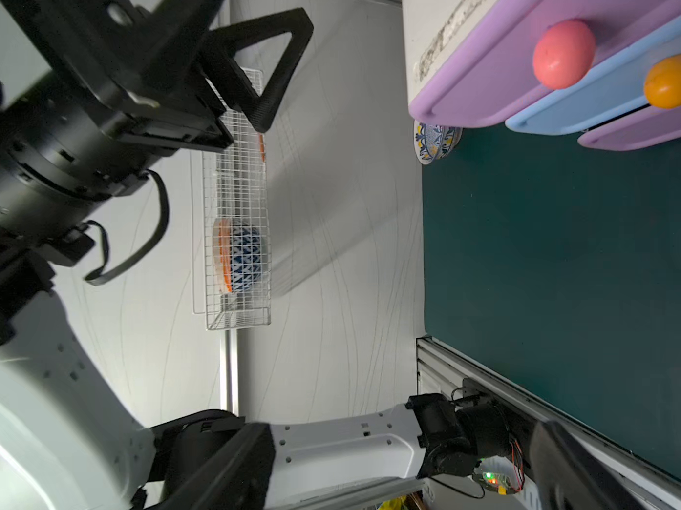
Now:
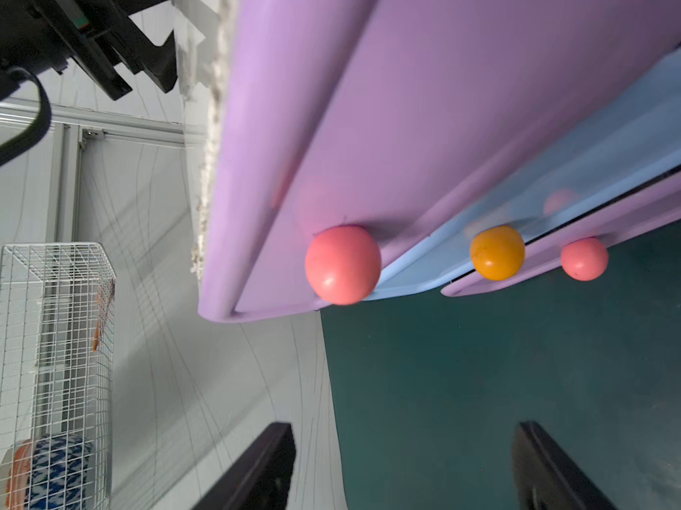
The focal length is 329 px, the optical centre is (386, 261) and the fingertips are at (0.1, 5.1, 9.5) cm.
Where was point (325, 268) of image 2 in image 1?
[554, 53]
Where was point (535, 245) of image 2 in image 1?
out of view
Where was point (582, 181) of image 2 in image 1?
out of view
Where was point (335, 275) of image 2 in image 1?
[559, 60]
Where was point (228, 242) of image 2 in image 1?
[489, 24]
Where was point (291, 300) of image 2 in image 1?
[475, 111]
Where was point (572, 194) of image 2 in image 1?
out of view
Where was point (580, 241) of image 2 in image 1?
out of view
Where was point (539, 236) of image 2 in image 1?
out of view
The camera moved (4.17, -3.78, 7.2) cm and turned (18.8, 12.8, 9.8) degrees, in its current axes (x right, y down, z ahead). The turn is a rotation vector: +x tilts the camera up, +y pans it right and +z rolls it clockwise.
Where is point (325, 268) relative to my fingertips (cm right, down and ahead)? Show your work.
Match in image 1: (554, 53)
Lens distortion: small
With the camera's turn undone = (554, 53) rotated by (-18.8, -12.8, -9.8) degrees = (432, 176)
Parallax in x = 432 - 325 = 107 px
Pixels from centre = 432 - 386 = 46 px
Depth = (focal length · move right - pixels from centre · move ahead) / parallax = (329 · 4.17 - 46 · 7.2) / 107 = (1371.93 - 331.2) / 107 = 1040.73 / 107 = 9.7 cm
Right of the camera = (x - centre x) · depth / focal length = (325 - 386) · 9.7 / 329 = -1.8 cm
Down from the camera = (y - centre y) · depth / focal length = (268 - 261) · 9.7 / 329 = 0.2 cm
From the fingertips = (right, down, depth) - fingertips = (-1.8, 0.2, 9.7) - (0.1, 5.1, 9.5) = (-1.9, -4.9, 0.2) cm
Is that point where the fingertips would close? no
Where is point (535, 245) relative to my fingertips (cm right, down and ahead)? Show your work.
Match in image 1: out of view, so can't triangulate
Depth by eye ≈ 17.6 cm
Right of the camera = (x - centre x) · depth / focal length = (535 - 386) · 17.6 / 329 = 8.0 cm
Down from the camera = (y - centre y) · depth / focal length = (245 - 261) · 17.6 / 329 = -0.9 cm
From the fingertips = (right, down, depth) - fingertips = (8.0, -0.9, 17.6) - (0.1, 5.1, 9.5) = (7.9, -6.0, 8.1) cm
Is that point where the fingertips would close? no
